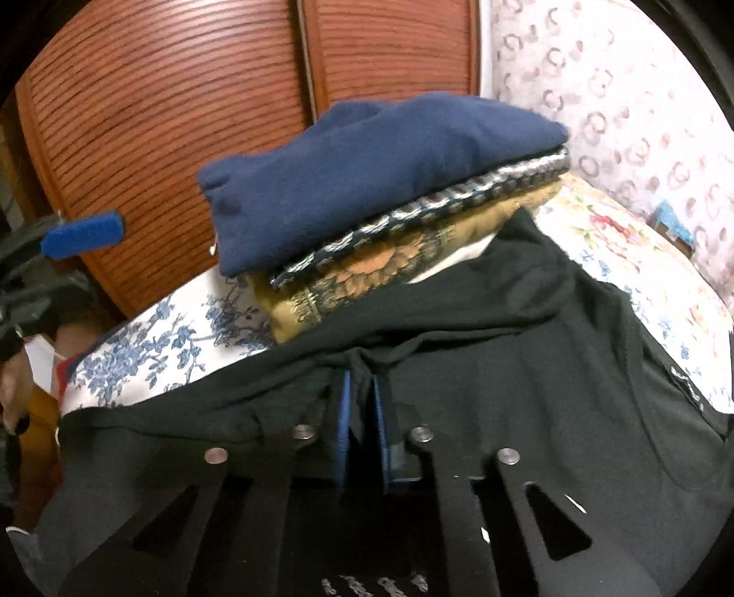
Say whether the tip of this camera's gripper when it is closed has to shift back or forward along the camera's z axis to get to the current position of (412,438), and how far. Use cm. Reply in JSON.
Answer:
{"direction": "back", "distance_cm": 5.6}

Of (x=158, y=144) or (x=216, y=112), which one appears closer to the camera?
(x=158, y=144)

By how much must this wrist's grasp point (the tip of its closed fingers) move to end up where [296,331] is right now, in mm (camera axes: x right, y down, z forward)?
(-32, -23, 6)

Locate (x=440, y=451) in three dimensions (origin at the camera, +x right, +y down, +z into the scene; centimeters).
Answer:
(2.2, 3.9, 6.6)

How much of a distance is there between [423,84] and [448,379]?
3.010ft

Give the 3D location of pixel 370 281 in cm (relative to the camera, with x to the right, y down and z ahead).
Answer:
(0.6, -1.2, 14.4)

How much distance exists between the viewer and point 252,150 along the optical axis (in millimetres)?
557

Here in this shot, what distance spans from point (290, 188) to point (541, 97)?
1.999m

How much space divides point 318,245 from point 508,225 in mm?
137

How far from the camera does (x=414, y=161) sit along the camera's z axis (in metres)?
0.114

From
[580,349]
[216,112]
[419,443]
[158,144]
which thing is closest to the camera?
[419,443]

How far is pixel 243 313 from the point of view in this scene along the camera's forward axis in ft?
0.580

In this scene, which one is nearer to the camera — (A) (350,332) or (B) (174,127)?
(A) (350,332)

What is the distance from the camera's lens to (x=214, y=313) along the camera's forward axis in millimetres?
179

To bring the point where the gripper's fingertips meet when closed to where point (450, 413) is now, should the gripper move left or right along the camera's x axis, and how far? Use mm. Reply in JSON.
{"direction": "right", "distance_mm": 40}

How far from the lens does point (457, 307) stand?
0.141 m

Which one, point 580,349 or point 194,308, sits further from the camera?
point 194,308

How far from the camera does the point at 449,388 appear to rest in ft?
0.410

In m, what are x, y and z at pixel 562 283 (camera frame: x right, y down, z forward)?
(0.135, -0.014, 0.152)

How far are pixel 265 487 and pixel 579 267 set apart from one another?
0.738 ft

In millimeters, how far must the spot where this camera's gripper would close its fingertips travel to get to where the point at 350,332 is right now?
25

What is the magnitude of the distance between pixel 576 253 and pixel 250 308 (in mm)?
271

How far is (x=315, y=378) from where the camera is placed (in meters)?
0.128

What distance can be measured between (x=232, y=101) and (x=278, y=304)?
596mm

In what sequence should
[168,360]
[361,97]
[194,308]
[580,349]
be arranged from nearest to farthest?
1. [580,349]
2. [168,360]
3. [194,308]
4. [361,97]

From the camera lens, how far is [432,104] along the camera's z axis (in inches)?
5.37

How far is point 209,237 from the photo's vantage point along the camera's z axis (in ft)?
2.030
